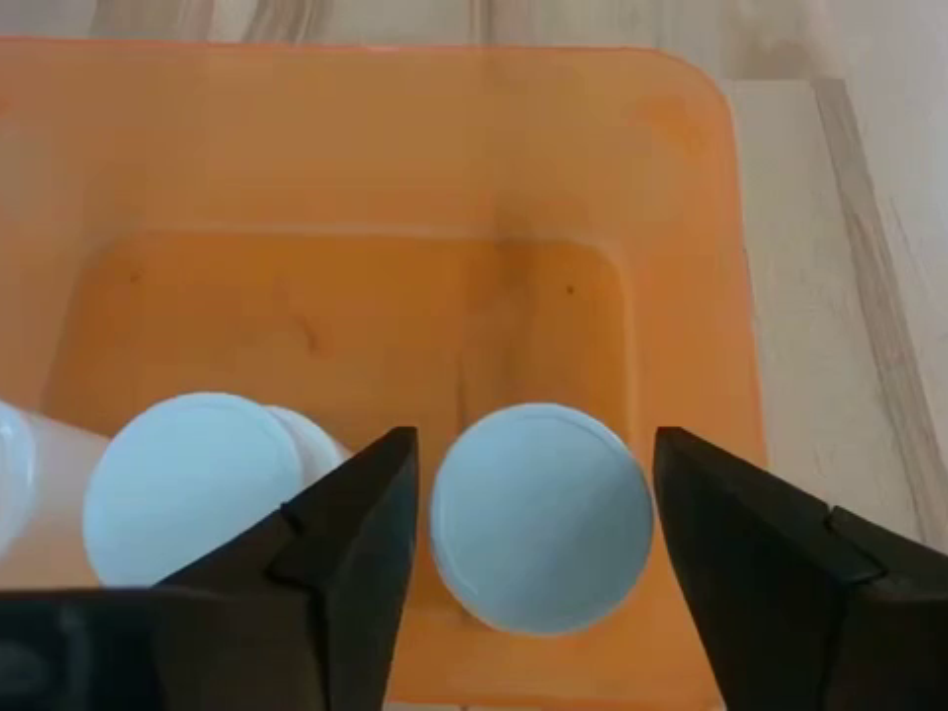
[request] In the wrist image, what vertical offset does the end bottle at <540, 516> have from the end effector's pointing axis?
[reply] 0.3 centimeters down
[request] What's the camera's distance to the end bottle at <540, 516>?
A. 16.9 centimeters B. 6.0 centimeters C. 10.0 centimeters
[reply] C
